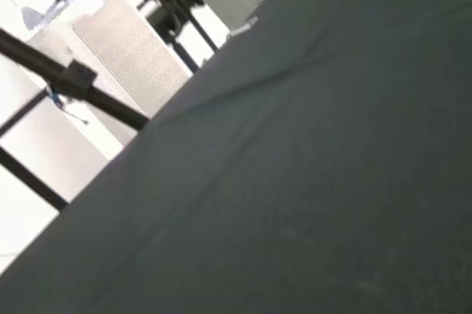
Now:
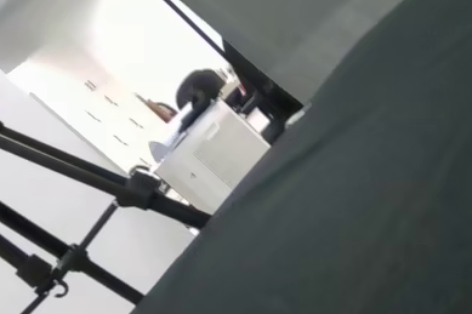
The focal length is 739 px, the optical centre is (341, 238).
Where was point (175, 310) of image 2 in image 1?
[140, 215]
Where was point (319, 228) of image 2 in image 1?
[321, 165]
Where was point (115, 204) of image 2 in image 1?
[48, 91]
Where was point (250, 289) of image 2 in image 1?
[246, 211]
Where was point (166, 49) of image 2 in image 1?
out of view
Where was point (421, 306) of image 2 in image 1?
out of view
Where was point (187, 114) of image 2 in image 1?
out of view
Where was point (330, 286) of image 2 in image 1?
[357, 227]
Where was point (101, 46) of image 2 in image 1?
out of view
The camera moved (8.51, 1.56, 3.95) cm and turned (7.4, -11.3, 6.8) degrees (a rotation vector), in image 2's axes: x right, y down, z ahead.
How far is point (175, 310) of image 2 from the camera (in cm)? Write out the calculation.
Match in image 1: (140, 215)
Lens distortion: small
Corrected for the turn = (140, 215) rotated by (-7.4, 11.3, -6.8) degrees = (294, 325)
Parallax in x = 294 − 175 = 119 px
Pixels from centre = 294 − 341 = -47 px
Depth = (focal length × move right − pixels from centre × move ahead) / parallax = (739 × 8.51 − (-47) × 3.95) / 119 = (6288.89 − (-185.65)) / 119 = 6474.54 / 119 = 54.4 cm
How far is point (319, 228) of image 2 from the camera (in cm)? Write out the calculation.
Match in image 1: (321, 165)
Lens distortion: small
Corrected for the turn = (321, 165) rotated by (-7.4, 11.3, -6.8) degrees = (465, 255)
Parallax in x = 465 − 319 = 146 px
Pixels from centre = 465 − 341 = 124 px
Depth = (focal length × move right − pixels from centre × move ahead) / parallax = (739 × 8.51 − 124 × 3.95) / 146 = (6288.89 − 489.8) / 146 = 5799.09 / 146 = 39.7 cm
